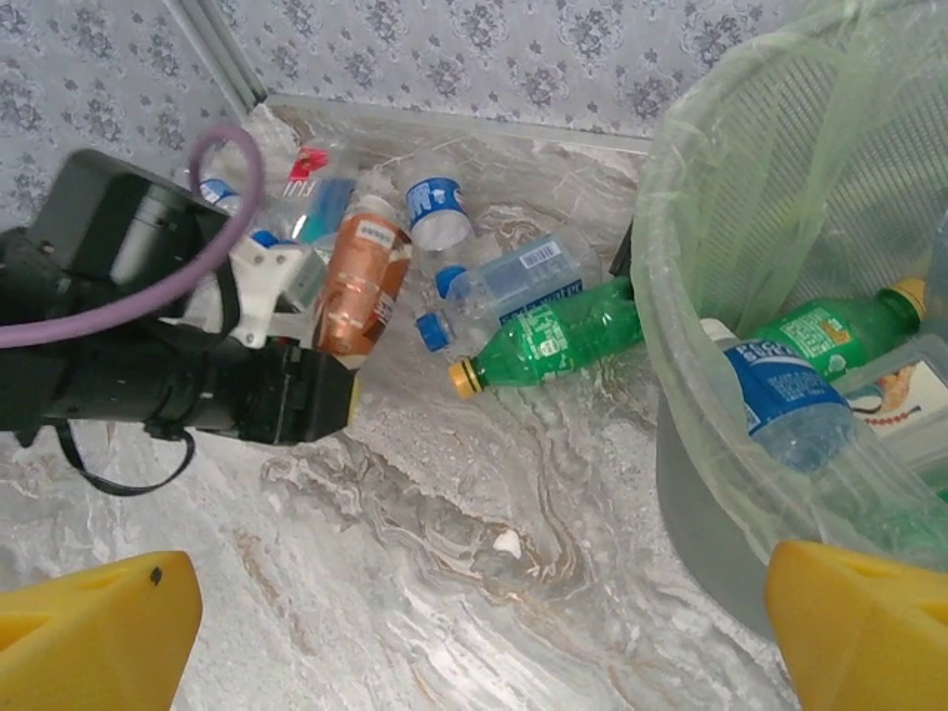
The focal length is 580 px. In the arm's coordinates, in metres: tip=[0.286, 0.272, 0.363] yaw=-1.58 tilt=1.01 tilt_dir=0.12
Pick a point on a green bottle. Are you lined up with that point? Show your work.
Green bottle: pixel (556, 338)
Going straight down, the gripper lands at: (591, 678)
Gap right in the picture ≈ 0.003 m
Gap up in the picture ≈ 0.224 m
Picture right, in the arm's axes = (cos(yaw), sin(yaw)) = (cos(-1.58), sin(-1.58)) = (-0.009, -1.000)
Picture up, in the arm's axes = (-sin(yaw), cos(yaw)) = (1.000, -0.009)
Move = gap right × picture right + gap up × picture up = 0.003 × (-0.009, -1.000) + 0.224 × (1.000, -0.009) = (0.224, -0.005) m
Target = tip + move = (0.286, 0.272) + (0.224, -0.005) = (0.510, 0.267) m
Length of the move = √(0.224² + (-0.005)²) = 0.224 m
Lined up (within 0.02 m)? 0.224 ≥ 0.02, so no
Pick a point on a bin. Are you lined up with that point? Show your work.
Bin: pixel (696, 193)
Going straight down, the gripper lands at: (591, 678)
Gap right in the picture ≈ 0.073 m
Gap up in the picture ≈ 0.155 m
Picture right, in the arm's axes = (cos(yaw), sin(yaw)) = (cos(-1.58), sin(-1.58)) = (-0.009, -1.000)
Picture up, in the arm's axes = (-sin(yaw), cos(yaw)) = (1.000, -0.009)
Move = gap right × picture right + gap up × picture up = 0.073 × (-0.009, -1.000) + 0.155 × (1.000, -0.009) = (0.154, -0.074) m
Target = tip + move = (0.286, 0.272) + (0.154, -0.074) = (0.440, 0.198) m
Length of the move = √(0.154² + (-0.074)²) = 0.171 m
Lined up (within 0.02 m)? 0.171 ≥ 0.02, so no
